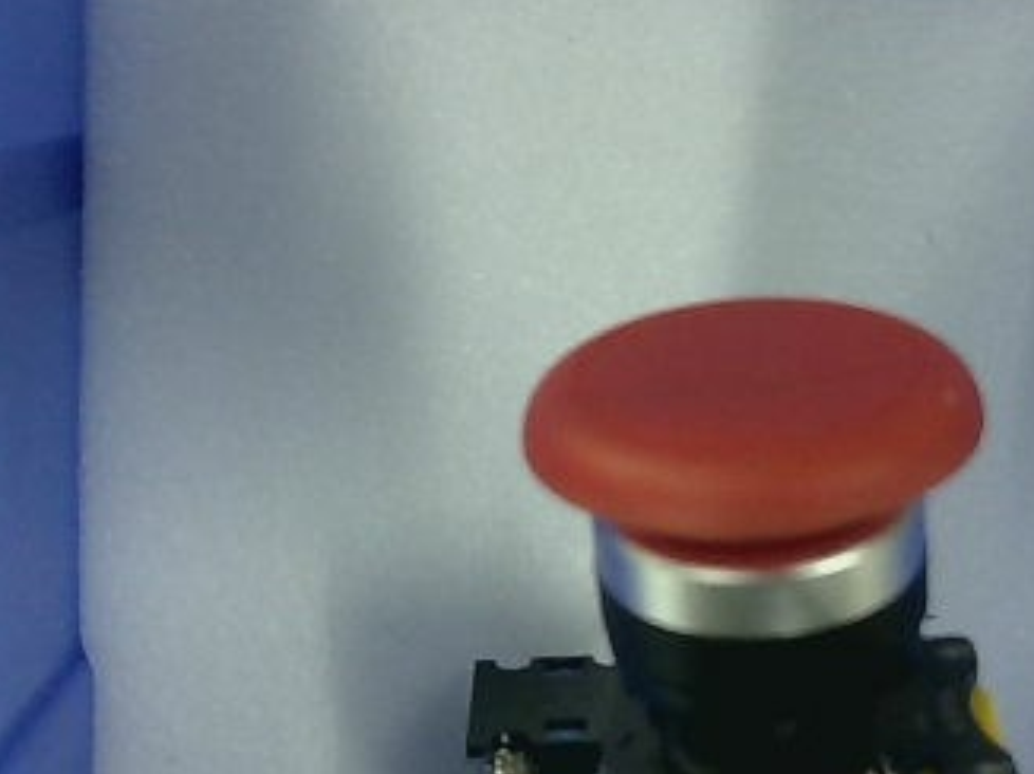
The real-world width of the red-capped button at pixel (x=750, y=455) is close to 4.5 cm.
